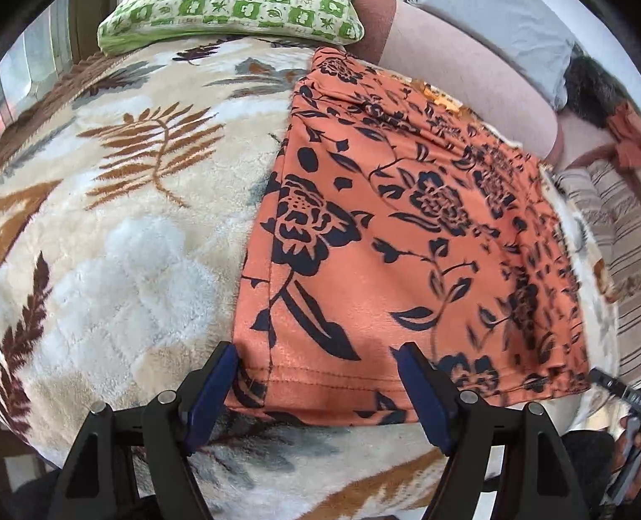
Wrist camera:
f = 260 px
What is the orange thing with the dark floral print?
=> It is a piece of folded fabric, possibly a garment.
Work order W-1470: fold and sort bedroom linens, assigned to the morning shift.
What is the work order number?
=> The work order number is W-1470.
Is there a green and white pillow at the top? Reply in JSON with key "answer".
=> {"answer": "yes"}
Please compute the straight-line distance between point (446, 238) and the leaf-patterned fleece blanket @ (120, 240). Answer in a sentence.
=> That's roughly 9.4 in.
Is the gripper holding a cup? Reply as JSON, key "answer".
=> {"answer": "no"}
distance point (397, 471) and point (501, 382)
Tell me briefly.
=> Estimated: 4.3 in.
